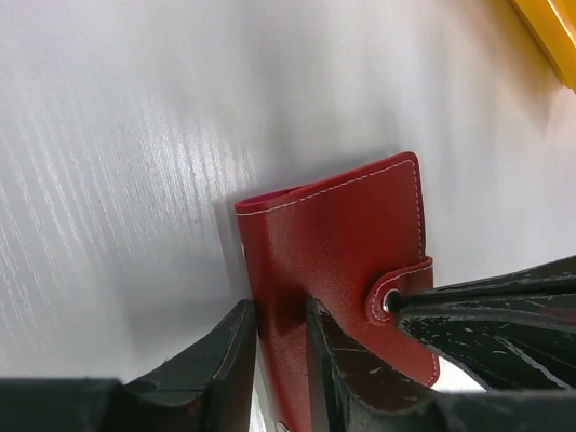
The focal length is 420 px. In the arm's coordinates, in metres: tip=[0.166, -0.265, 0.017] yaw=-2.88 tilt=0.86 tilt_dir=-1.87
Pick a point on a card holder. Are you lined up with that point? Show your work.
Card holder: pixel (339, 267)
Going straight down, the gripper lands at: (278, 309)
Offset right in the picture ~ 0.020 m
Offset up in the picture ~ 0.014 m
Picture right, in the arm's axes = (cos(yaw), sin(yaw)) = (cos(-2.88), sin(-2.88)) = (-0.966, -0.259)
Picture up, in the arm's axes = (-sin(yaw), cos(yaw)) = (0.259, -0.966)
Move = offset right * picture right + offset up * picture up = 0.020 * (-0.966, -0.259) + 0.014 * (0.259, -0.966) = (-0.016, -0.019) m
Target = tip + move = (0.166, -0.265) + (-0.016, -0.019) = (0.150, -0.284) m
Length of the move = sqrt((-0.016)**2 + (-0.019)**2) = 0.025 m
Lined up (within 0.02 m)? 0.025 >= 0.02, so no
